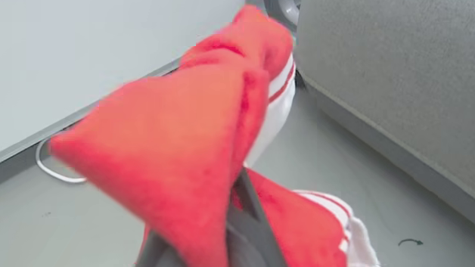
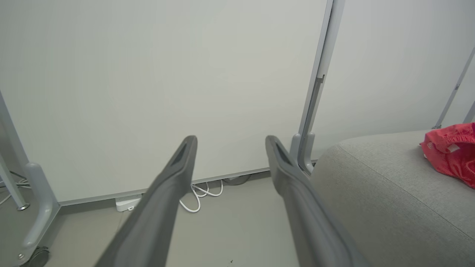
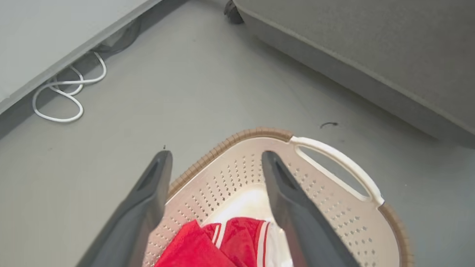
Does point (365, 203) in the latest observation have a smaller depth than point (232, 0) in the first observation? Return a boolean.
true

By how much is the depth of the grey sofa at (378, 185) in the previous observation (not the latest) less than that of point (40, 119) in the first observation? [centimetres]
21.6

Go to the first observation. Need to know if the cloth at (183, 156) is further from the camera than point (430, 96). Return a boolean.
false

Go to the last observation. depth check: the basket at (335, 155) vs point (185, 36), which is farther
point (185, 36)

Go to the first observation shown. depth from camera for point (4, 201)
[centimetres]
63.2

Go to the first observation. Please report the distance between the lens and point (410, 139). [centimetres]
48.5

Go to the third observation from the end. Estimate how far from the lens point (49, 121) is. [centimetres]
63.4

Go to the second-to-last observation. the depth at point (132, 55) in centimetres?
49.2

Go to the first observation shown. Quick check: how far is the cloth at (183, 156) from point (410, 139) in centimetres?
47.4

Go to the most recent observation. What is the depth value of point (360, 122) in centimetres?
46.3

